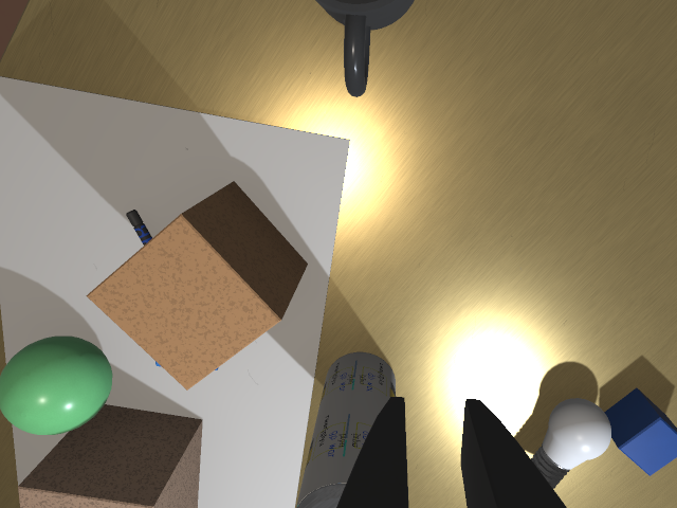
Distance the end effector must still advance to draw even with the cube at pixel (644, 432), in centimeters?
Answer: Something like 19.5 cm.
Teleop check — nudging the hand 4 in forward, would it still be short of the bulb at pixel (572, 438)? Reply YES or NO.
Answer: YES
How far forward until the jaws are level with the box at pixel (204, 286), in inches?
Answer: 5.5 in or so.
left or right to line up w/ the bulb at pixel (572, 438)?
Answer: Looks like right.
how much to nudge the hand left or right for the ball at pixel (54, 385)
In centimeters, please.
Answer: 22.5 cm to the left, approximately.
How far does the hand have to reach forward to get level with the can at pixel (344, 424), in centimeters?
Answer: Approximately 14.5 cm.
